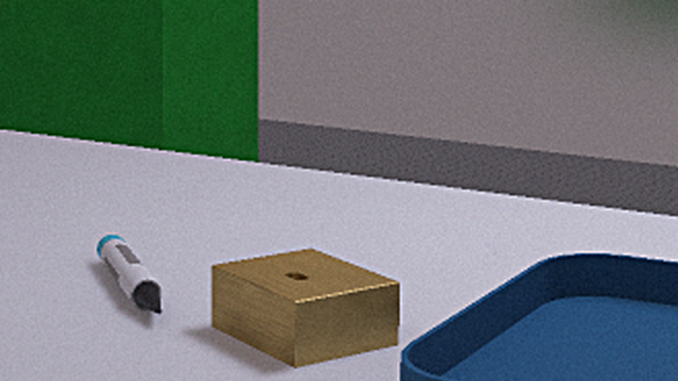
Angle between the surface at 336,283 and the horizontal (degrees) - 1 deg
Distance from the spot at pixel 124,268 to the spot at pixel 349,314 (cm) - 13 cm
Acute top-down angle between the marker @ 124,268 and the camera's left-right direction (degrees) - 72 deg
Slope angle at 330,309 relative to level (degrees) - 90 deg
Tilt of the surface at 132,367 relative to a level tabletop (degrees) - 0 deg
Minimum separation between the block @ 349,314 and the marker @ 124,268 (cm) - 2 cm
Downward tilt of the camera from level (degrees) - 13 deg
